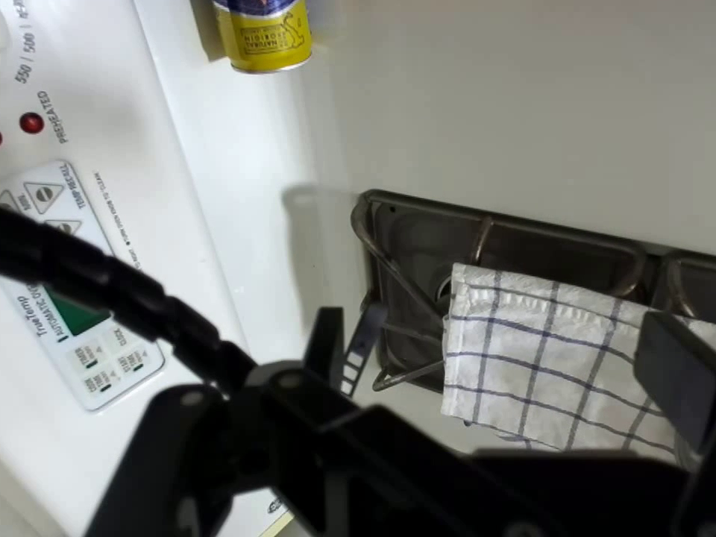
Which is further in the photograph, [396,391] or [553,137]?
[396,391]

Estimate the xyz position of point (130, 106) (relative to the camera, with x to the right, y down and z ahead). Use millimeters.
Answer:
(-115, -82, 283)

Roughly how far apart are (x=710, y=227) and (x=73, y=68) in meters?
0.351

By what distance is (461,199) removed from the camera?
39.5 centimetres

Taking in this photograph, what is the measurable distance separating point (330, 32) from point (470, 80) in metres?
0.103

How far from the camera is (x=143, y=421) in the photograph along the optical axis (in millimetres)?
103

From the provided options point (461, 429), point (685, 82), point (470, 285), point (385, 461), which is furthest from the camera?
point (461, 429)

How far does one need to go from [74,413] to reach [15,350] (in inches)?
2.25

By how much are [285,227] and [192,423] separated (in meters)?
0.387

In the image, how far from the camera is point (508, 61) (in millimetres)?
321

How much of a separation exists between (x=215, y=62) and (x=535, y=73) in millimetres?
213

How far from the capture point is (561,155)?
338 mm

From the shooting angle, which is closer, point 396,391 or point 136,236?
point 136,236

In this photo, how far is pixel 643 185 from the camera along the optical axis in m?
0.323

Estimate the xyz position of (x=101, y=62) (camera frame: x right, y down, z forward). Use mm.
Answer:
(-121, -97, 266)

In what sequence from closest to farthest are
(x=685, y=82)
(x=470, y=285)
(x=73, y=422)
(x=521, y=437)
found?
(x=685, y=82), (x=73, y=422), (x=470, y=285), (x=521, y=437)

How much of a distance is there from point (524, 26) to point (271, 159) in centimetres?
21.8

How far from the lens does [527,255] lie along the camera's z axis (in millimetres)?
384

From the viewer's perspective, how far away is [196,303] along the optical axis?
1.181ft

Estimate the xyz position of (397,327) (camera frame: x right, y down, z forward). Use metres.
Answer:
(0.035, 0.053, 0.487)

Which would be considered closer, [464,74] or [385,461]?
[385,461]

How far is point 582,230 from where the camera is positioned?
1.182ft

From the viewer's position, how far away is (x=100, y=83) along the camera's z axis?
0.881 feet
